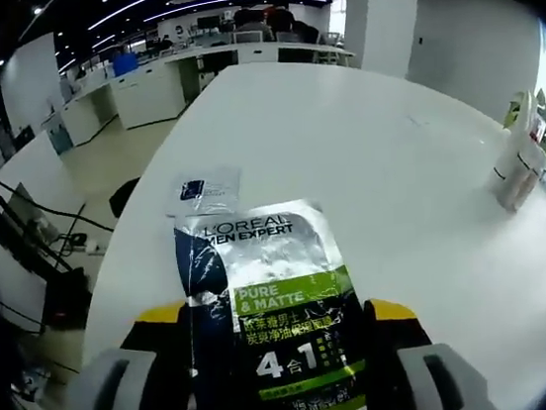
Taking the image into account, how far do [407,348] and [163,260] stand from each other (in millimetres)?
157

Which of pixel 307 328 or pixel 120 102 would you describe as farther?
pixel 120 102

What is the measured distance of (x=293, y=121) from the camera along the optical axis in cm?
28.7

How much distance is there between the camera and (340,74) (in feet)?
1.87

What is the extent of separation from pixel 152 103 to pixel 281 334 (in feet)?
8.47

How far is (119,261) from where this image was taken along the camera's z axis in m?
0.13

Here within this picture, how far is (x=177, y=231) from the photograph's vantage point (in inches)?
6.15

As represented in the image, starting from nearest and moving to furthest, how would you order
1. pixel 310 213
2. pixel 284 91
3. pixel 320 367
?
pixel 320 367
pixel 310 213
pixel 284 91

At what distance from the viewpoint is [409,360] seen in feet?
0.15

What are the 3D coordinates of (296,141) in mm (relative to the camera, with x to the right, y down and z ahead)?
(28, -78, 246)

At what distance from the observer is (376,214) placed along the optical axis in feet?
0.54

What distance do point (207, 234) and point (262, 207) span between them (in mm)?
49

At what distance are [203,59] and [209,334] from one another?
3.21m

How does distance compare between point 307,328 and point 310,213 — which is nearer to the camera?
point 307,328

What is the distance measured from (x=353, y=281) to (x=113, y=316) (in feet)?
0.57

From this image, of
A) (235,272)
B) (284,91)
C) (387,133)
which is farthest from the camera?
(284,91)

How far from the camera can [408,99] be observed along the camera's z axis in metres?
0.45

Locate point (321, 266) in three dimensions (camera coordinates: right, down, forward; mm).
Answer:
(33, 41, 134)

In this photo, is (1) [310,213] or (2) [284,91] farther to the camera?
(2) [284,91]

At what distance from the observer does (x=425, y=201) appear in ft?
0.57

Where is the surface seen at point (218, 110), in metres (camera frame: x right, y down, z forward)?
(-0.096, -0.165, 0.330)

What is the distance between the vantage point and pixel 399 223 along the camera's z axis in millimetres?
158

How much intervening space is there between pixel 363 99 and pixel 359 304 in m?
0.42
